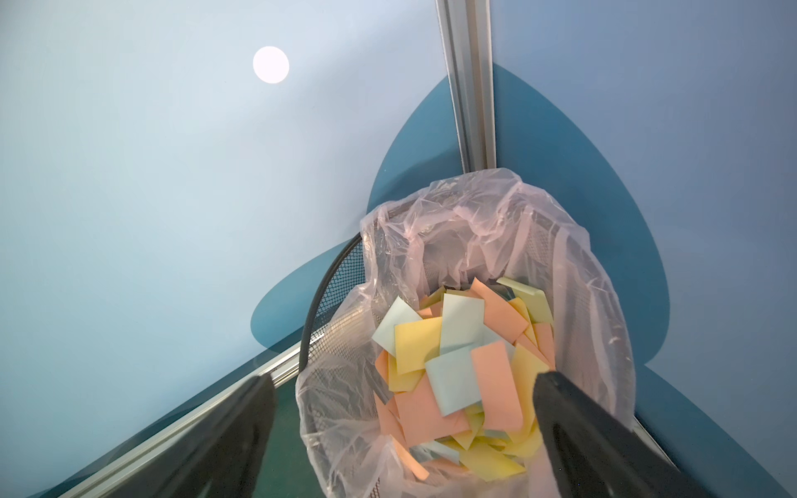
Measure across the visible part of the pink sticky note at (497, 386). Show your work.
Actual size ≈ 3.5 cm
Edges: (479, 390), (514, 384)
Size in the image = √((514 - 479)² + (390 - 384)²) = 36 px
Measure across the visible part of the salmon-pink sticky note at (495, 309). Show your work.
Actual size ≈ 3.4 cm
Edges: (484, 323), (503, 299)
Size in the image = √((503 - 484)² + (323 - 299)²) = 31 px
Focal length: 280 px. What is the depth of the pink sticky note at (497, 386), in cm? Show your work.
Distance = focal length · actual size / size in the image = 280 · 3.5 / 36 = 27.2 cm
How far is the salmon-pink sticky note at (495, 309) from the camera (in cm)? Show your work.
Distance = focal length · actual size / size in the image = 280 · 3.4 / 31 = 30.7 cm
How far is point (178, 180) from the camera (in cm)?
26.1
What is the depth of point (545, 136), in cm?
27.4
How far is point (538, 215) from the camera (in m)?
0.227
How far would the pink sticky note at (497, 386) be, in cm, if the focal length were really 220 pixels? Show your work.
Distance = focal length · actual size / size in the image = 220 · 3.5 / 36 = 21.4 cm
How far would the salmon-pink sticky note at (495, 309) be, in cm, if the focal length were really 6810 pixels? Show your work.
Distance = focal length · actual size / size in the image = 6810 · 3.4 / 31 = 746.9 cm
